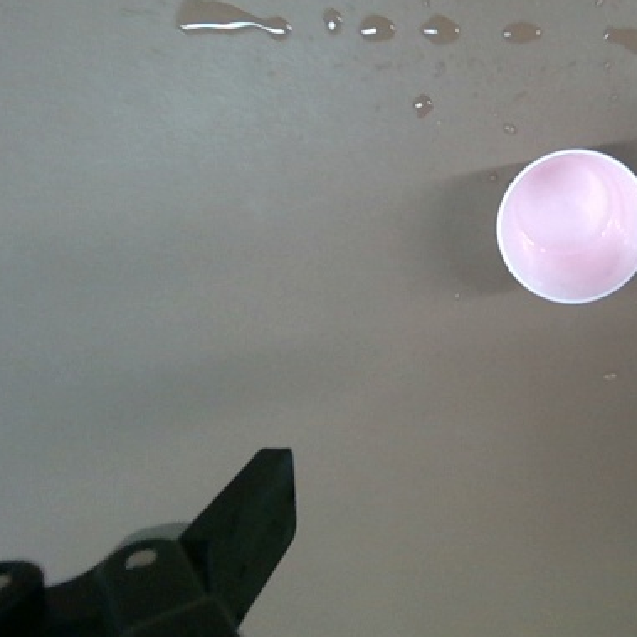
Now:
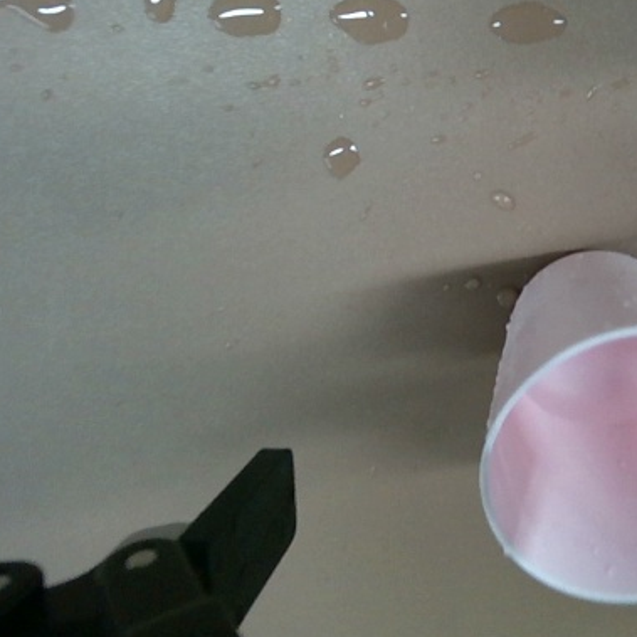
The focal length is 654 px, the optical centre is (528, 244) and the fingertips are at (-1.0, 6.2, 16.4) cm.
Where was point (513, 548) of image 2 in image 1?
[518, 277]
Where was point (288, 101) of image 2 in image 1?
[395, 75]
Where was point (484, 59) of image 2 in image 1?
[499, 52]
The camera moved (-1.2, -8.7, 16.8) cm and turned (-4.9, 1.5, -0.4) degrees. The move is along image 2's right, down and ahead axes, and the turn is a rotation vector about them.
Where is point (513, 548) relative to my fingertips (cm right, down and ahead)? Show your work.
In image 1: (518, 277)
Lens distortion: small
With the camera's turn undone = (518, 277) rotated by (4.9, -1.5, 0.4) degrees = (501, 221)
Parallax in y = 221 − 548 = -327 px
Pixels from centre = 221 − 244 = -23 px
Depth = (focal length × move down − pixels from centre × move ahead) / parallax = (654 × (-8.7) − (-23) × 16.8) / (-327) = (-5689.8 − (-386.4)) / (-327) = -5303.4 / (-327) = 16.2 cm
Right of the camera = (x − centre x) × depth / focal length = (513 − 528) × 16.2 / 654 = -0.4 cm
Down from the camera = (y − centre y) × depth / focal length = (548 − 244) × 16.2 / 654 = 7.5 cm
Offset = (right, down, depth) − fingertips = (-0.4, 7.5, 16.2) − (-1.0, 6.2, 16.4) = (0.6, 1.3, -0.2) cm
Between the fingers? maybe
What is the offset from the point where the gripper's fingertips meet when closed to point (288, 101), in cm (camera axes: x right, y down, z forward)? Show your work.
In image 1: (395, 75)
Lens distortion: small
With the camera's turn undone = (395, 75) rotated by (4.9, -1.5, 0.4) degrees = (375, 12)
Parallax in y = 12 − 101 = -89 px
Pixels from centre = 12 − 244 = -232 px
Depth = (focal length × move down − pixels from centre × move ahead) / parallax = (654 × (-8.7) − (-232) × 16.8) / (-89) = (-5689.8 − (-3897.6)) / (-89) = -1792.2 / (-89) = 20.1 cm
Right of the camera = (x − centre x) × depth / focal length = (288 − 528) × 20.1 / 654 = -7.4 cm
Down from the camera = (y − centre y) × depth / focal length = (101 − 244) × 20.1 / 654 = -4.4 cm
Offset = (right, down, depth) − fingertips = (-7.4, -4.4, 20.1) − (-1.0, 6.2, 16.4) = (-6.4, -10.6, 3.7) cm
Between the fingers? no
